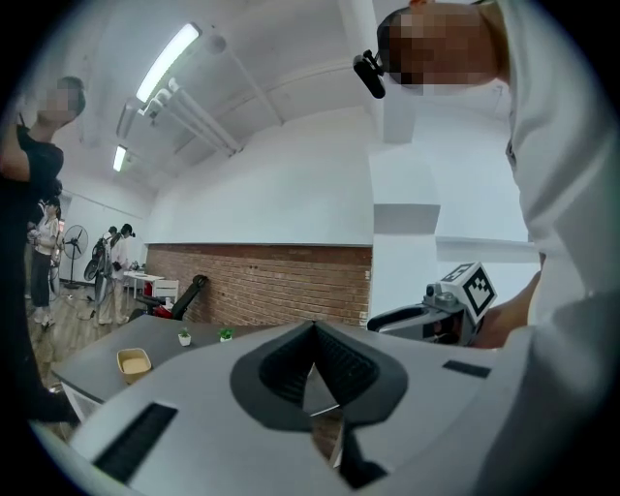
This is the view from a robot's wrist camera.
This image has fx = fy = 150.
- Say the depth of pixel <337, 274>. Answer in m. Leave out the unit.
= 1.15
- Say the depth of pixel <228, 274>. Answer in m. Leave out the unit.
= 1.55
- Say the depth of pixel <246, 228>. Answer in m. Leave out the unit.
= 1.39
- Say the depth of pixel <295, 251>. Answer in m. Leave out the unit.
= 1.31
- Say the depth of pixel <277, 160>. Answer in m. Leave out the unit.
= 1.45
